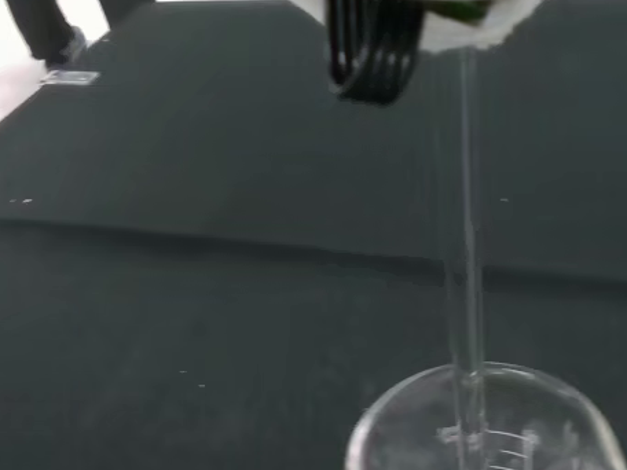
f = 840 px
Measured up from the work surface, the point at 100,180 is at 0 millimetres.
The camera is 273 millimetres above the work surface.
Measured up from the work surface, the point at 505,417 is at 80 millimetres.
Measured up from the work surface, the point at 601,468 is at 91 millimetres.
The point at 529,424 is 79 millimetres above the work surface.
